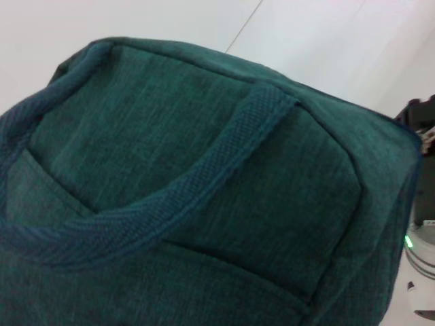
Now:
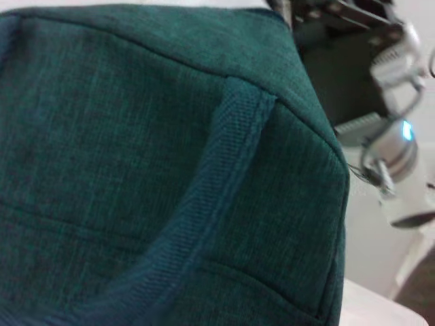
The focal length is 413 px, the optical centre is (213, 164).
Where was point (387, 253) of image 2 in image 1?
out of view
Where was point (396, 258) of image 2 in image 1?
out of view
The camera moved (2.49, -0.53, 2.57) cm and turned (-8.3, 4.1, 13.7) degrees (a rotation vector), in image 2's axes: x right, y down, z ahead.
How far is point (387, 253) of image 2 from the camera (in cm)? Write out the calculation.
Match in image 1: out of view, so can't triangulate
Depth by eye ≈ 151.6 cm
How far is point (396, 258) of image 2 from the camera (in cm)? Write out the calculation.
Match in image 1: out of view, so can't triangulate
Depth by eye ≈ 151.0 cm
